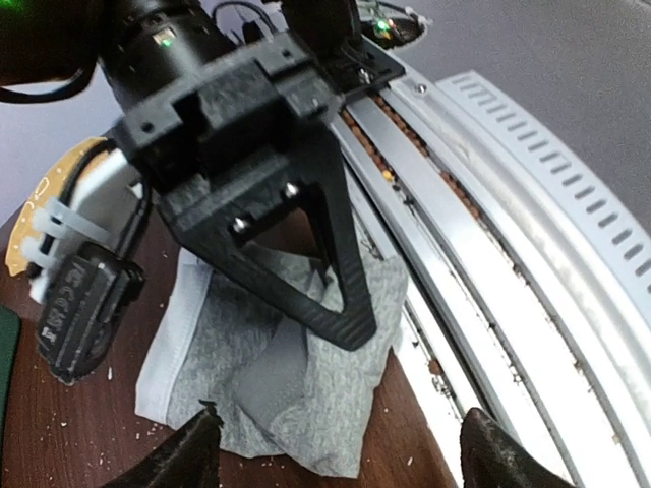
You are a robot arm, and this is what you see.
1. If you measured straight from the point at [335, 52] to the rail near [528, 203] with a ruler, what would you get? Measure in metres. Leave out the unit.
0.215
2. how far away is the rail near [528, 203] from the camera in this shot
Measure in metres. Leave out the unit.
0.171
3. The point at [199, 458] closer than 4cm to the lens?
No
